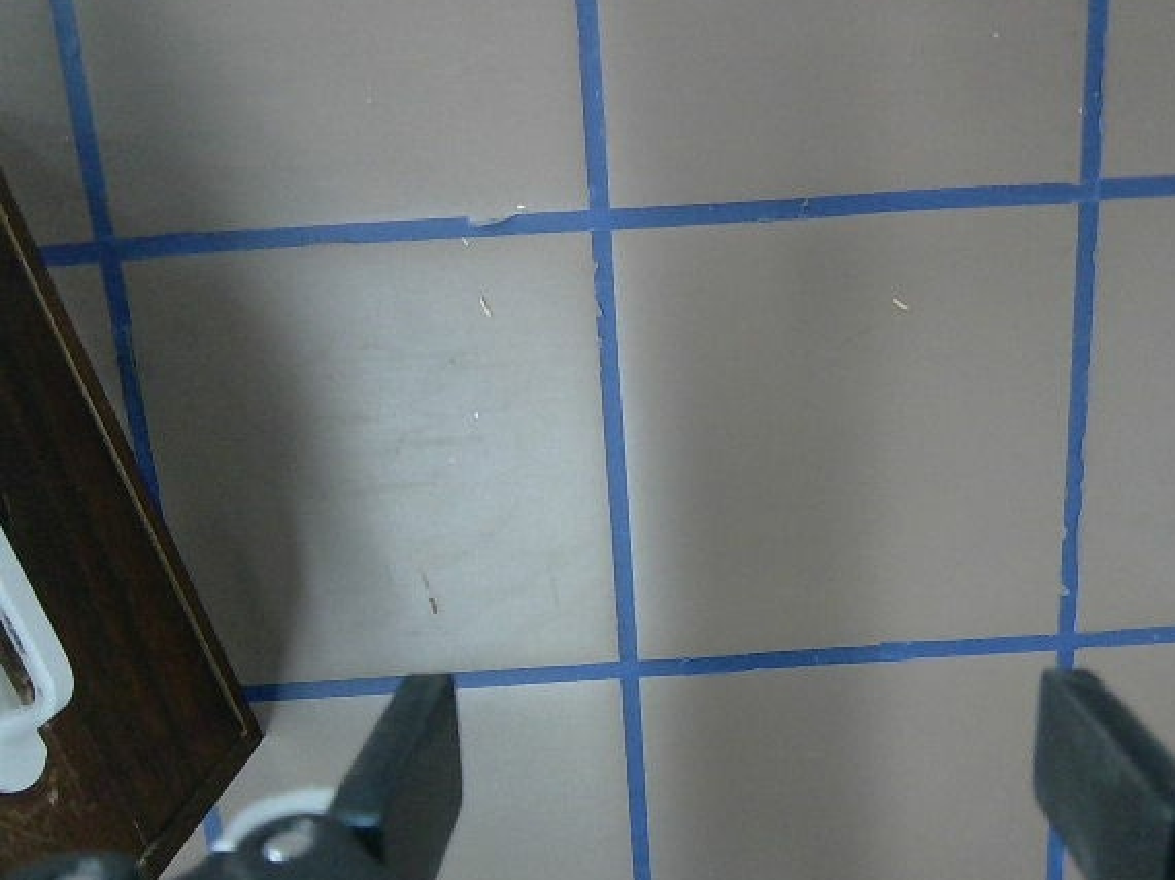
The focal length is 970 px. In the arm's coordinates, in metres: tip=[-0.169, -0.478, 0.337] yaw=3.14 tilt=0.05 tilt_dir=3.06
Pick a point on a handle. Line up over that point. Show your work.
Handle: pixel (25, 621)
Where the gripper would land: (683, 401)
Error right in the image ~ -0.234 m
Error up in the image ~ -0.048 m
Image right, in the arm's axes = (cos(yaw), sin(yaw)) = (cos(3.14), sin(3.14)) = (-1.000, 0.002)
Image up, in the arm's axes = (-sin(yaw), cos(yaw)) = (-0.002, -1.000)
Move = error right * image right + error up * image up = -0.234 * (-1.000, 0.002) + (-0.048) * (-0.002, -1.000) = (0.234, 0.048) m
New position = tip + move = (-0.169, -0.478) + (0.234, 0.048) = (0.065, -0.430) m
Distance to move = sqrt(0.234**2 + 0.048**2) = 0.239 m
Lined up already (within 0.02 m)? 0.239 >= 0.02, so no
